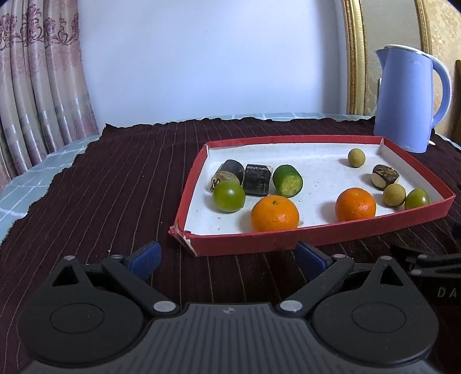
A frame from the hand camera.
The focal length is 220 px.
Centring the blue kettle horizontally in the photo means moving it to the left.
Carrying the red-rimmed white tray seen at (322,181) to the green lime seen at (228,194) means a horizontal move to the left in the frame.
the depth move for the green lime to reach the blue kettle, relative to the camera, is farther
The answer for where the red-rimmed white tray seen at (322,181) is vertically in the image relative to the blue kettle is down.
The way the green lime must go, vertically in the frame, to land at the blue kettle is up.
